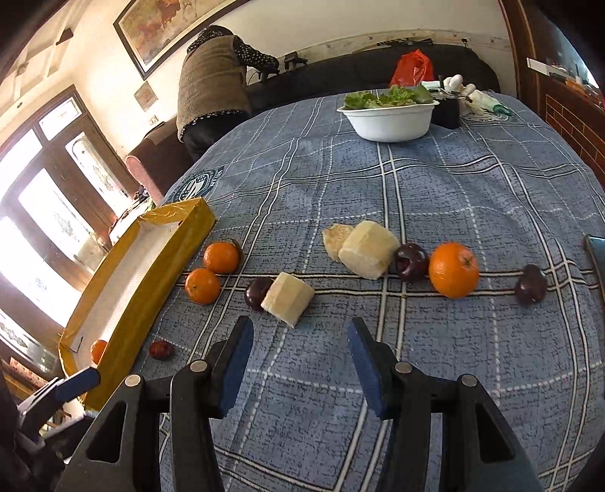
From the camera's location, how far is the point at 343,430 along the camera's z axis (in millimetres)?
112

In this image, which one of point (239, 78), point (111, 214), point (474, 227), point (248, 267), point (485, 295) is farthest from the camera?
point (111, 214)

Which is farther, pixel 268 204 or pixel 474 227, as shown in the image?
pixel 268 204

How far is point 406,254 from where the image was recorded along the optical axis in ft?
0.49

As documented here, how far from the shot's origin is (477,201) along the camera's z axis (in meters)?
0.17

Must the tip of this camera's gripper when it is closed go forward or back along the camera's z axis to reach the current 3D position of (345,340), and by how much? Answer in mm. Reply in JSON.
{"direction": "forward", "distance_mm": 22}

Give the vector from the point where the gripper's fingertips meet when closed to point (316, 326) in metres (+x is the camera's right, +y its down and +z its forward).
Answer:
(0.012, 0.012, 0.038)

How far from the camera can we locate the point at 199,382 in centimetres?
6.7

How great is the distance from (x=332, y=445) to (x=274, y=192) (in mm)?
294

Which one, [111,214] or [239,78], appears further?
[111,214]

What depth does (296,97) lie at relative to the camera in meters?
1.25

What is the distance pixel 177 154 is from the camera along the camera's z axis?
1.27 m

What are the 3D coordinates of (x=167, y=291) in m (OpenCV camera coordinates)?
(-0.158, 0.036, 0.245)

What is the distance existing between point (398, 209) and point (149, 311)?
288 mm

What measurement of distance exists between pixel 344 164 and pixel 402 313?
220 millimetres

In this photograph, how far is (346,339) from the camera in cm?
15.2

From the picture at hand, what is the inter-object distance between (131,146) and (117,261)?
308.8cm

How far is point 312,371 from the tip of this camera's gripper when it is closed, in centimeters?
4.1

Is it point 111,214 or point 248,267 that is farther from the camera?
point 111,214

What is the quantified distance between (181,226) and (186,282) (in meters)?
0.09

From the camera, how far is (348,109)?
289 mm

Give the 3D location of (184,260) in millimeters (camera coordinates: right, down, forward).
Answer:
(-144, -1, 268)

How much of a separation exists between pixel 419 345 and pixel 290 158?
33.0 centimetres

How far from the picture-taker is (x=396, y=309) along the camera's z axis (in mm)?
152

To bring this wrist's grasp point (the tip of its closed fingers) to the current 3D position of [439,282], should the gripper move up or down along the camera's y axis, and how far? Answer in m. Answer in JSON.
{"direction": "up", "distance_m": 0.023}

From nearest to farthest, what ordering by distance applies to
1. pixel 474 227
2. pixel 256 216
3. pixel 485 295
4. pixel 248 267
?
pixel 485 295
pixel 474 227
pixel 248 267
pixel 256 216

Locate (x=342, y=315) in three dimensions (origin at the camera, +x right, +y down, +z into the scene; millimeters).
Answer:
(31, 39, 164)
